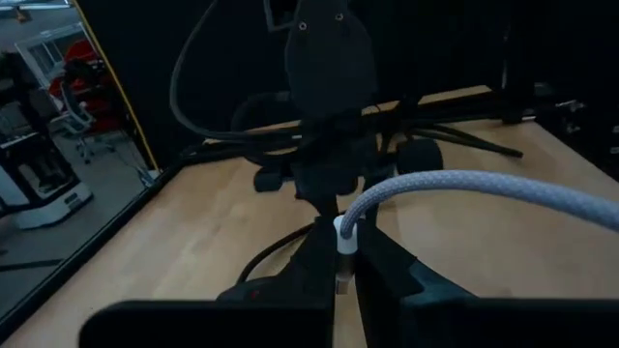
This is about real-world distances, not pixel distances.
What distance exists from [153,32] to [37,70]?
322.9 cm

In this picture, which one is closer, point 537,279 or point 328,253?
point 328,253

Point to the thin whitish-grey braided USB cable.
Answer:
(484,188)

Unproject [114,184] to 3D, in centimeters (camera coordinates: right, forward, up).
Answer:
(-195.5, 308.6, -7.2)

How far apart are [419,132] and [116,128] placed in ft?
12.989

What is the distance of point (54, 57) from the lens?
3374 millimetres

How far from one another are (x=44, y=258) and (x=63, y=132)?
6.298ft

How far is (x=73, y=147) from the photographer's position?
11.769ft

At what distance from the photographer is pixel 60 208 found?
2.671m

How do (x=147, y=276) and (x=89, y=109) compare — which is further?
(x=89, y=109)

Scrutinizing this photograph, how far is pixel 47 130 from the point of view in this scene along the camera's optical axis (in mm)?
2577

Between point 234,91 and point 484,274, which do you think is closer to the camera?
point 484,274

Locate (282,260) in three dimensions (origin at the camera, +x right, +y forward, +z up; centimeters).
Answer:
(-3.5, 38.1, -10.2)

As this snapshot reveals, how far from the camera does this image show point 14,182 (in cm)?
242.0

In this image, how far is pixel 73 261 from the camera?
46.8cm

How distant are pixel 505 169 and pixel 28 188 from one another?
3291 mm

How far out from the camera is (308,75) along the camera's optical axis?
0.201m

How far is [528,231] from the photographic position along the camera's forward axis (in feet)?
1.080
